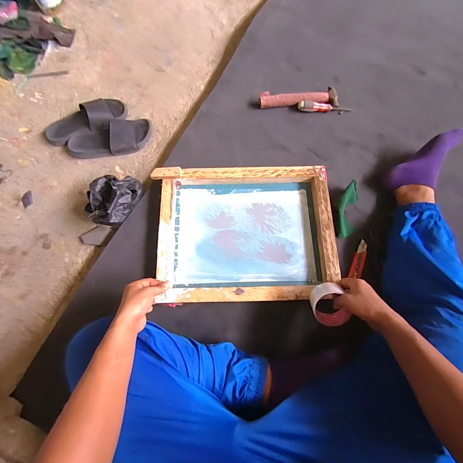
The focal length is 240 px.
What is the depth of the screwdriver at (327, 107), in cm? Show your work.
Opposite edges: (297, 107), (351, 109)
Actual span across the view ≈ 18.0 cm
Span in the image = √((351 − 297)² + (109 − 107)²) = 54 px
Distance = focal length × actual span ÷ span in the image = 240 × 18.0 ÷ 54 = 80.0 cm
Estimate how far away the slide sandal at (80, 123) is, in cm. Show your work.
Opposite edges: (44, 136), (122, 102)
Actual span across the view ≈ 29.5 cm
Span in the image = √((122 − 44)² + (136 − 102)²) = 85 px
Distance = focal length × actual span ÷ span in the image = 240 × 29.5 ÷ 85 = 83.3 cm
